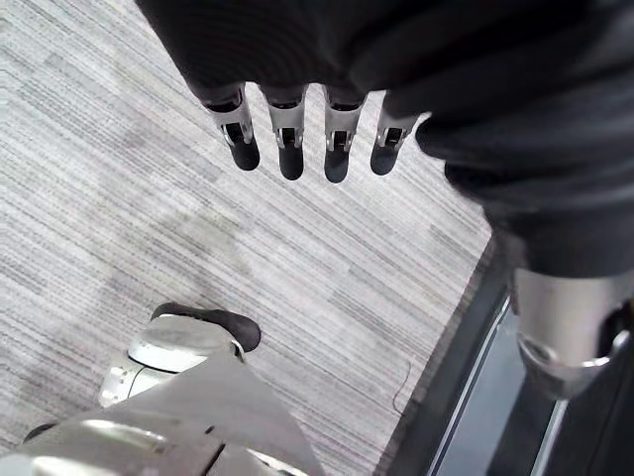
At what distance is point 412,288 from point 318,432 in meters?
0.341

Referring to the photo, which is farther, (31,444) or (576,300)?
(31,444)

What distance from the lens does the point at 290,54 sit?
71 millimetres

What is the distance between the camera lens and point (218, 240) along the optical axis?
1.830 feet

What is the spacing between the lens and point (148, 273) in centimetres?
52.5

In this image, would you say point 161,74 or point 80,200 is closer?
point 80,200

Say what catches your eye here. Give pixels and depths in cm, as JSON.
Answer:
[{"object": "carpet", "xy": [120, 198], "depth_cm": 52.2}]

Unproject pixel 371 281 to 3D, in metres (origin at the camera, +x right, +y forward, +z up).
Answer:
(0.096, 0.628, -0.071)

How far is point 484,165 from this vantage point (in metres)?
0.064

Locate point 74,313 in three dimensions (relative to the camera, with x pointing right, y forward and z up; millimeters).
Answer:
(-410, 492, -109)

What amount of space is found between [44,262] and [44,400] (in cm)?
21.6

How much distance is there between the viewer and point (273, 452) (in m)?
0.138

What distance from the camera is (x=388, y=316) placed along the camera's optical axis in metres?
0.629

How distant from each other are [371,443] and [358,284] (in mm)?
311

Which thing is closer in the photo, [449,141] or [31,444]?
[449,141]

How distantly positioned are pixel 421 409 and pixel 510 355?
0.660ft

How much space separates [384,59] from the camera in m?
0.061

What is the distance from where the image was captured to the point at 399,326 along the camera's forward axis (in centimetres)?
63.2
